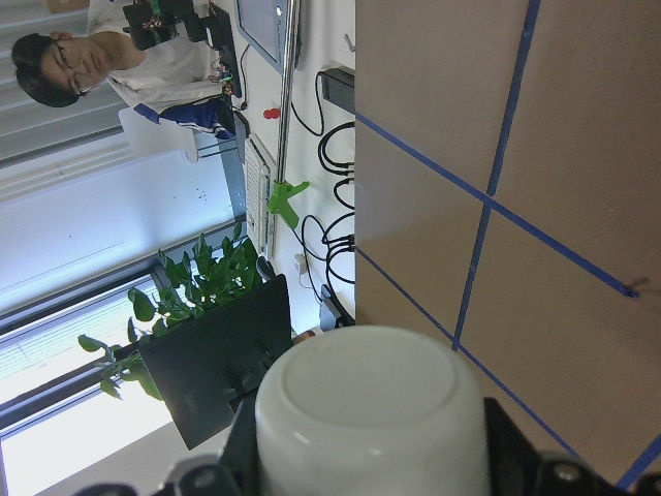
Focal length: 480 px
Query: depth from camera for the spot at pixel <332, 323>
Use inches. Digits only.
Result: 47
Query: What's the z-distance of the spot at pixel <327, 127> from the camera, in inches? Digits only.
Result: 34
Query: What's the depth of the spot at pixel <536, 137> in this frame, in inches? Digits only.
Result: 16
